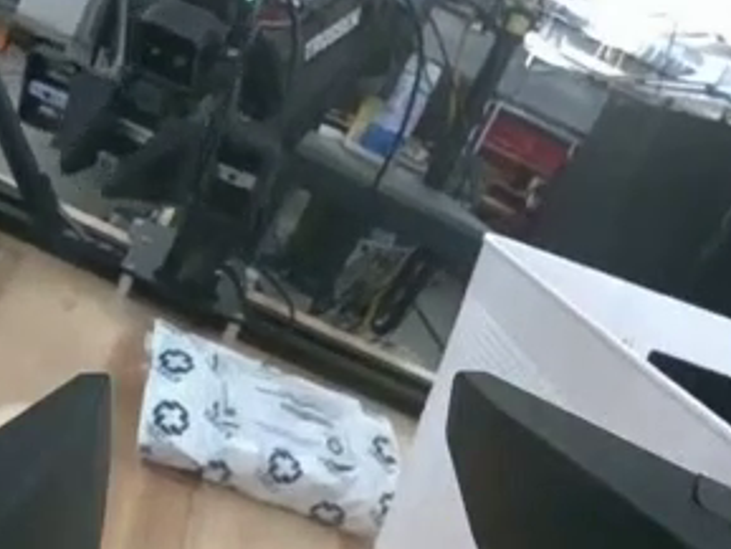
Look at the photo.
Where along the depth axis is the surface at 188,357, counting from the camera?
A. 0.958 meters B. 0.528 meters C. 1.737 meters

B.

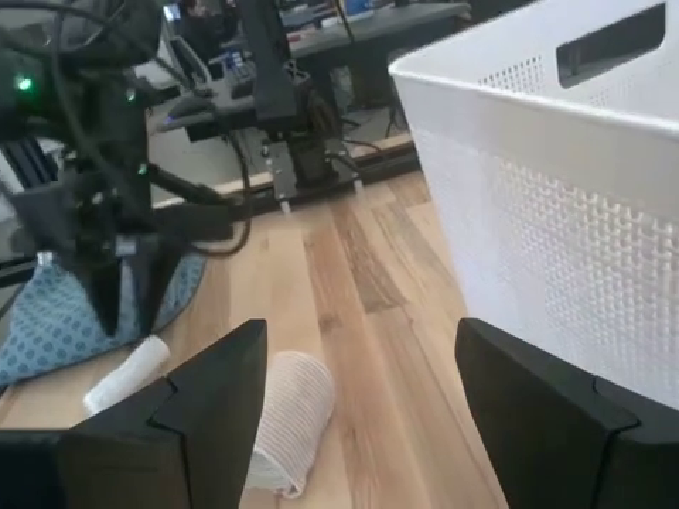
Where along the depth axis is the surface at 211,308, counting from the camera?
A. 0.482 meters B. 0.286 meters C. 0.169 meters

A.

